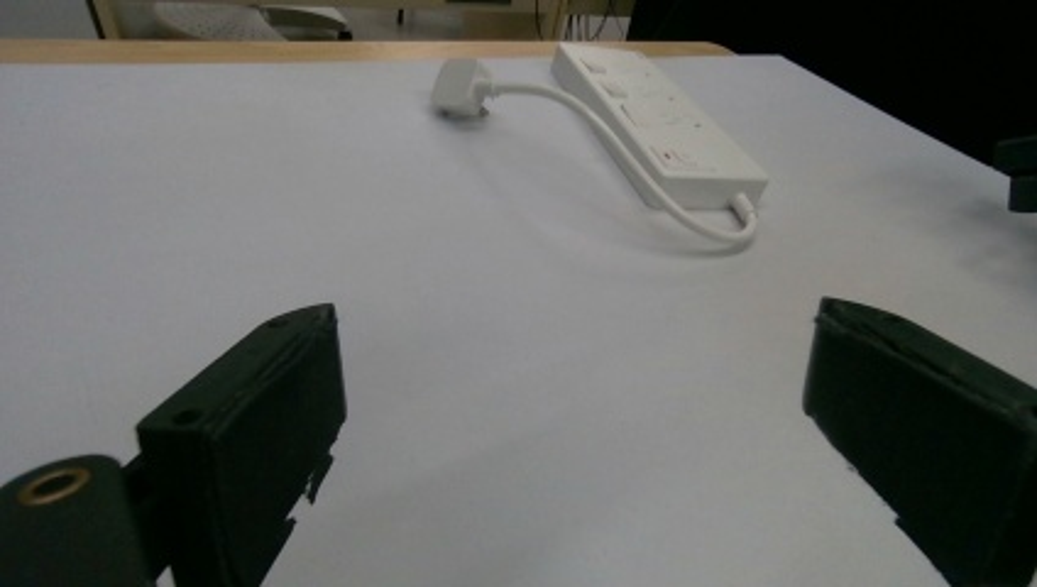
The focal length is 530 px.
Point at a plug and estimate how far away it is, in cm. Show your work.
Pixel: (463, 81)
Endpoints: (461, 59), (461, 116)
Size in pixels = 116 - 59 = 57 px
Actual size ≈ 3.9 cm
Depth = focal length × actual size / size in pixels = 530 × 3.9 / 57 = 36.3 cm
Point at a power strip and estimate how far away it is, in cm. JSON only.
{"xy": [688, 155], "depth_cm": 34.6}
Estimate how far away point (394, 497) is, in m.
0.177
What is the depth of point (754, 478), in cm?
20.8
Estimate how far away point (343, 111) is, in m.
0.359
